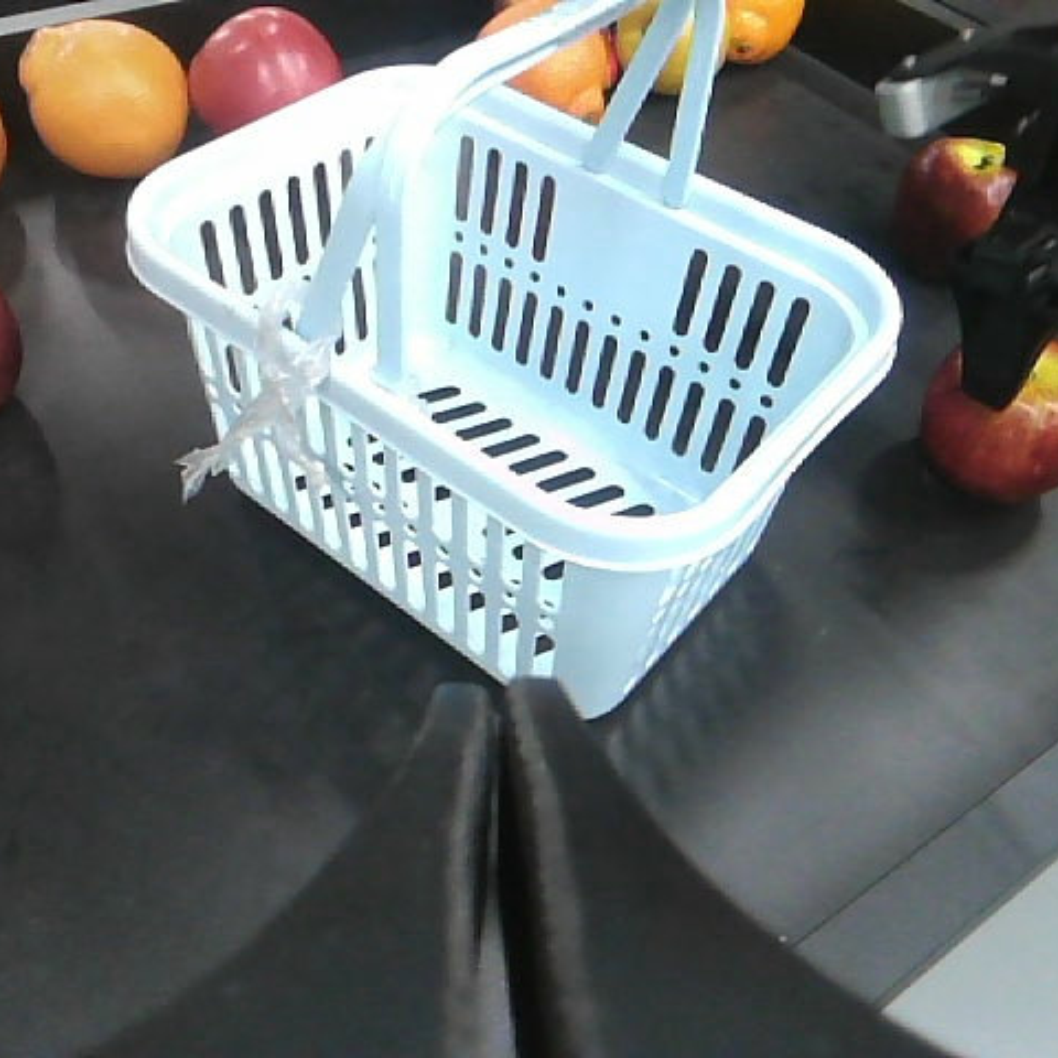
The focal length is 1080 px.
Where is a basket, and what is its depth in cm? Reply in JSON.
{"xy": [594, 347], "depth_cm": 51.7}
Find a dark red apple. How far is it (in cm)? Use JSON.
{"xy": [955, 186], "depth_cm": 61.5}
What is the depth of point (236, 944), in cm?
37.7
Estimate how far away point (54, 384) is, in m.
0.562
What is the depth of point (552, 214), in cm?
51.0
